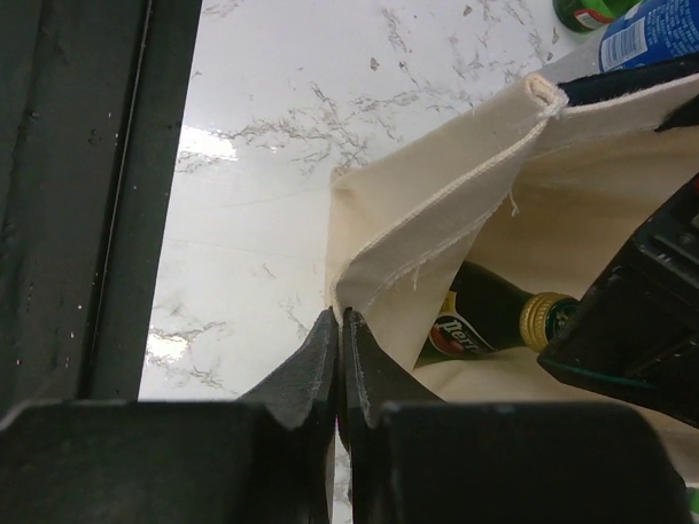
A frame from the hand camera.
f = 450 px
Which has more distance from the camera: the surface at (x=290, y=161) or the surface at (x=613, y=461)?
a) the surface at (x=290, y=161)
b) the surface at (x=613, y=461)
a
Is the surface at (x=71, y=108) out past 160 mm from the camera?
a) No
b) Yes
b
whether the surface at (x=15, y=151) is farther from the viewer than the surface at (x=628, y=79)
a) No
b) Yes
b
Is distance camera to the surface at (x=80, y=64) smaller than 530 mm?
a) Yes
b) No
a
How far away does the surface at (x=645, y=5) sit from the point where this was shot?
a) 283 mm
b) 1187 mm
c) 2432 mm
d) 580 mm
a
